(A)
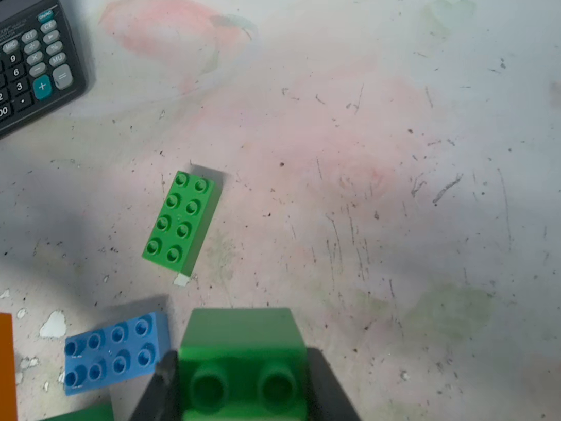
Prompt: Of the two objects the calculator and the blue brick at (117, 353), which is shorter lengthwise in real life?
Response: The blue brick

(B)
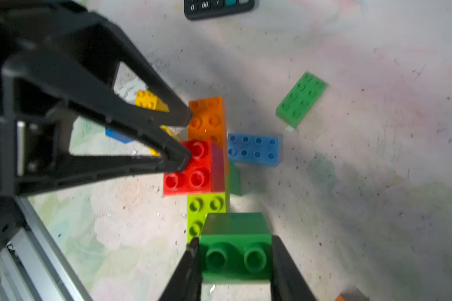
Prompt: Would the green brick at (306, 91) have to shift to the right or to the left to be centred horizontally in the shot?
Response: Left

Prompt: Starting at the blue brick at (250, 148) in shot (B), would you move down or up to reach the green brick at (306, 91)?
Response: Up

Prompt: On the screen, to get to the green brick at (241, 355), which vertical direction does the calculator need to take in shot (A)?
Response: Down

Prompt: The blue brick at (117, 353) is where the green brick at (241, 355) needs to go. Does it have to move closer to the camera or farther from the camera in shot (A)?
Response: Farther

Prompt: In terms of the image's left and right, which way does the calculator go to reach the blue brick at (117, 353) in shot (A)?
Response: Right

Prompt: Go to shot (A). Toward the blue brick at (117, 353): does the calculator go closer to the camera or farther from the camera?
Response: Closer

